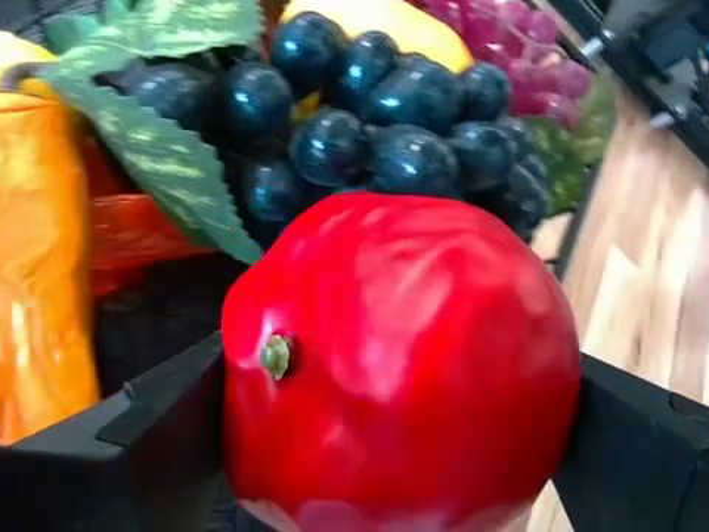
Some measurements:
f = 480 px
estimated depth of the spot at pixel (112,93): 0.101 m
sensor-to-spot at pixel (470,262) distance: 0.072 m
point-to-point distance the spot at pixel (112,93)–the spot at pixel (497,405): 0.097 m
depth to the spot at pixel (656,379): 0.377 m
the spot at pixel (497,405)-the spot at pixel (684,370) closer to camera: The spot at pixel (497,405)
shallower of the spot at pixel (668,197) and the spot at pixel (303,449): The spot at pixel (303,449)
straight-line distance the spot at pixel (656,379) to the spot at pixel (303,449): 0.397 m
